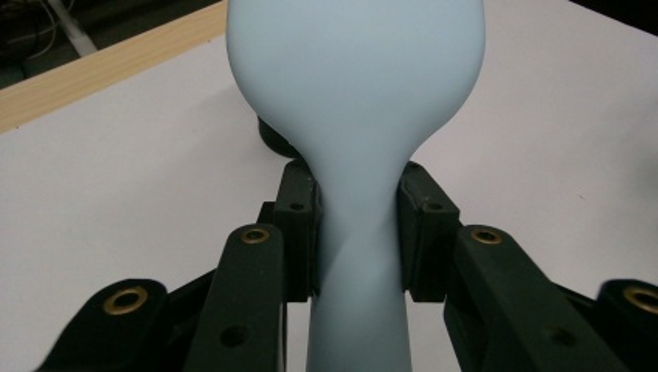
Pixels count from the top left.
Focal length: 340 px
**Say the depth of the spot at (x=494, y=213).**
26.3 cm.

**Say the depth of the handle at (x=357, y=256).**
9.2 cm.

**Say the depth of the spot at (x=273, y=196).**
26.7 cm.

**Say the depth of the spot at (x=543, y=304).**
5.4 cm.

**Say the depth of the spot at (x=349, y=177).**
9.5 cm.

